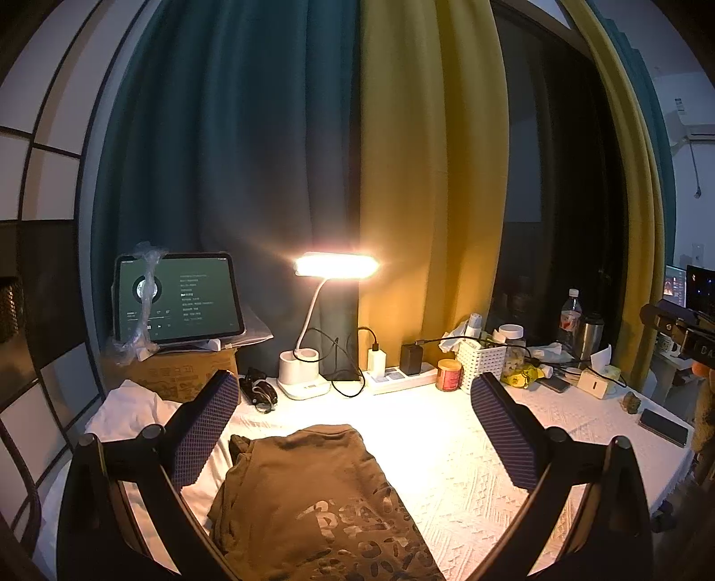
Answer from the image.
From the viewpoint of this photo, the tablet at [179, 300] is 0.413 meters away.
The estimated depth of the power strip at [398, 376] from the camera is 0.609 meters.
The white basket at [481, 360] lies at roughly 0.546 meters from the camera.
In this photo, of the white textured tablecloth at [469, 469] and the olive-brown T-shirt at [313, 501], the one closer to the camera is the olive-brown T-shirt.
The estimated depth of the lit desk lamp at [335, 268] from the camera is 0.448 meters.
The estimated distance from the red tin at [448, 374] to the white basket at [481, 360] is 0.081 meters.
